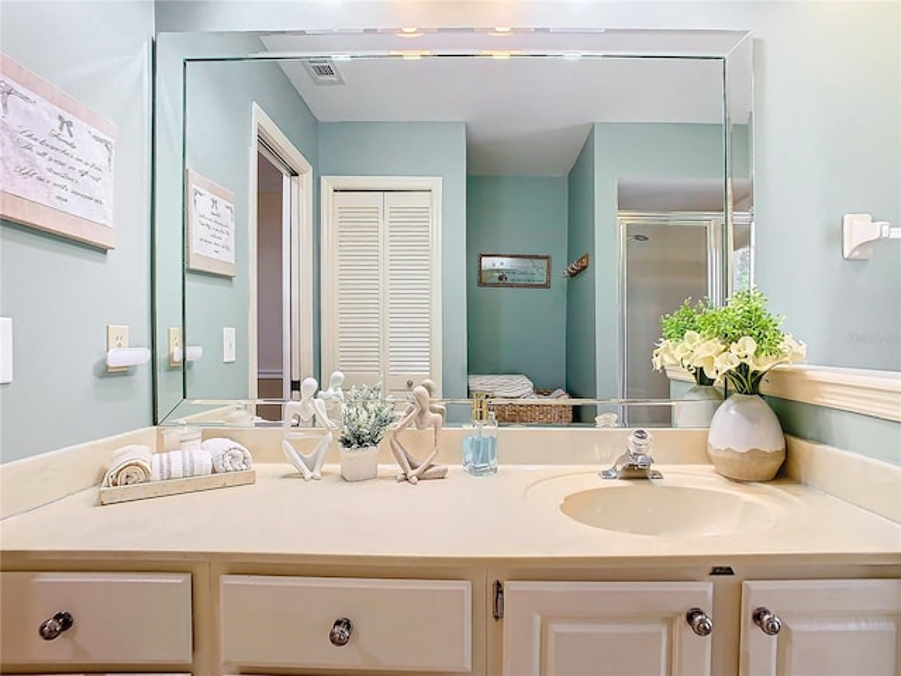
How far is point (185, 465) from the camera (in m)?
1.184
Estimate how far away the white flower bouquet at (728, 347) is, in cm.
123.9
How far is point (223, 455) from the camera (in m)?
1.247
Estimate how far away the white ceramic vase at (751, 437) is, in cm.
122.9
